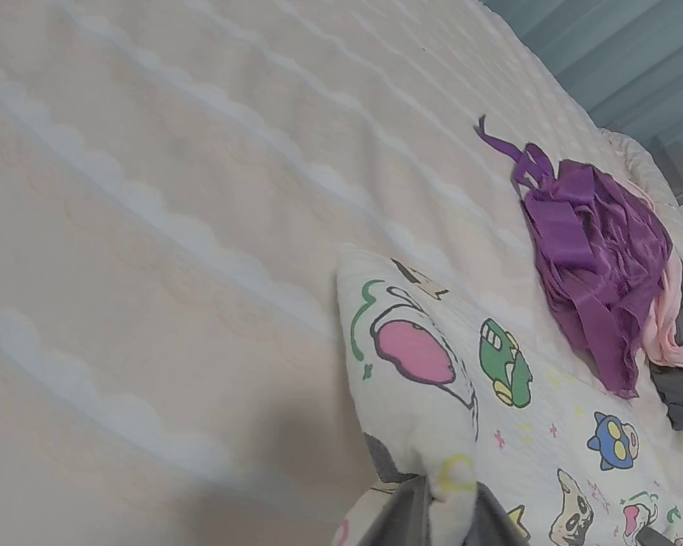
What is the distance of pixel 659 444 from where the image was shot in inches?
9.85

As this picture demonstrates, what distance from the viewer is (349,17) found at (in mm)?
320

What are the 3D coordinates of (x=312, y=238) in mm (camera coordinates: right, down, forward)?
(-15, -18, 177)

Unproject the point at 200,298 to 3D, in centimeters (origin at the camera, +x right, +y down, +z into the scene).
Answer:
(-6.0, 1.0, 14.1)

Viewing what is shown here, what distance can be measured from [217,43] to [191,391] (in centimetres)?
22.6

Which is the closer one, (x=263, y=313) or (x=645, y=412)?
(x=263, y=313)

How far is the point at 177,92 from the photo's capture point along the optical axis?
181mm

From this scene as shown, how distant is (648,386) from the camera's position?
0.959 ft

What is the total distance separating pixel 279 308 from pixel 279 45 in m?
0.21

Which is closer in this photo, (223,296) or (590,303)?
(223,296)

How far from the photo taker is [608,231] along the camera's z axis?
274 mm

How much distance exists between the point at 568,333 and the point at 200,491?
0.28m

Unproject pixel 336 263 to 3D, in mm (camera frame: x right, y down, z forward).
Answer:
(-3, -5, 176)

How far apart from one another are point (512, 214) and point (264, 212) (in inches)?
8.95

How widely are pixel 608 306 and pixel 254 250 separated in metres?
0.27

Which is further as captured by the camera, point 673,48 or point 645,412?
point 673,48

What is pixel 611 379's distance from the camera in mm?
228

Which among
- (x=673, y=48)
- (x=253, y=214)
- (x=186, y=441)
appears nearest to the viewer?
(x=186, y=441)

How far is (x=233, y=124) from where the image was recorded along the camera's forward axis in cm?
18.8

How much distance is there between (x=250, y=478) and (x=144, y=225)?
11.3cm

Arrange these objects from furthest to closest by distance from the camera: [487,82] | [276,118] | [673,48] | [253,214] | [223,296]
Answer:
[673,48]
[487,82]
[276,118]
[253,214]
[223,296]

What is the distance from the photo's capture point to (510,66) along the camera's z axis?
567mm

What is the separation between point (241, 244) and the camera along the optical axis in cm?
15.9
